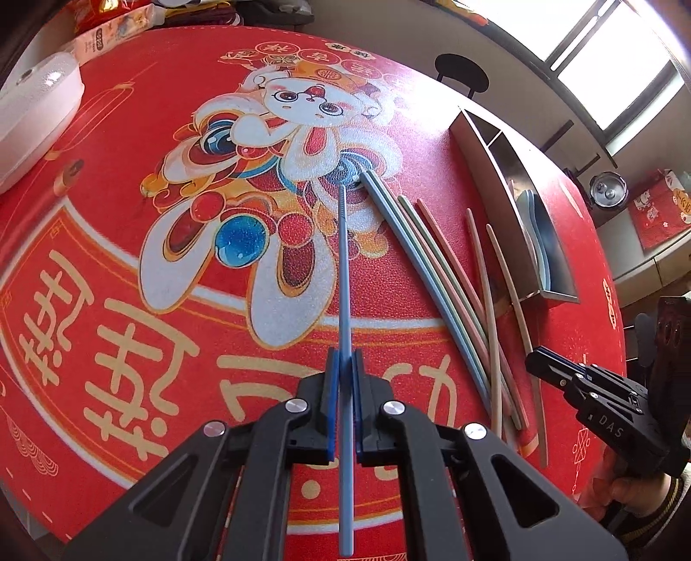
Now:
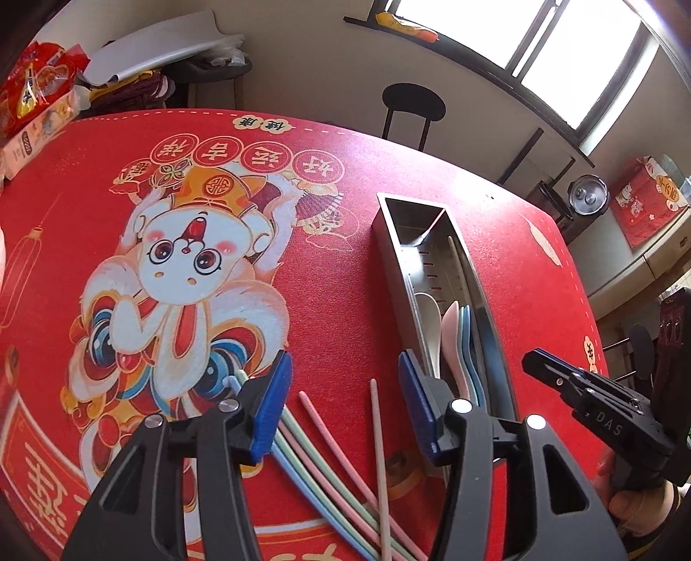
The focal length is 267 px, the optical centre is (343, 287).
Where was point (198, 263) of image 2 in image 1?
[323, 108]
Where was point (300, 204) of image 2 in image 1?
[396, 100]
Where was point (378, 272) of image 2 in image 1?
[458, 154]
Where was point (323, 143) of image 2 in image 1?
[403, 74]
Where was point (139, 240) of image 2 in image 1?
[261, 87]
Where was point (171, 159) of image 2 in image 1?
[278, 53]
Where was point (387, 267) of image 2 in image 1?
[467, 152]
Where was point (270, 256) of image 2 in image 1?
[381, 119]
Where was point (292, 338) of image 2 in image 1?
[406, 167]
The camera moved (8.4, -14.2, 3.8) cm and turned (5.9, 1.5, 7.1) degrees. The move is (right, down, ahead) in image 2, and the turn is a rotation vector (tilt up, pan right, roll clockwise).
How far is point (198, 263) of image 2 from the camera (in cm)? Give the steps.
Match in image 1: (323, 108)
Lens distortion: too large to triangulate
Depth by eye ≈ 22.0 cm
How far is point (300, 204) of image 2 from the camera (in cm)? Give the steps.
Match in image 1: (396, 100)
Lens distortion: too large to triangulate
Depth by eye ≈ 29.0 cm
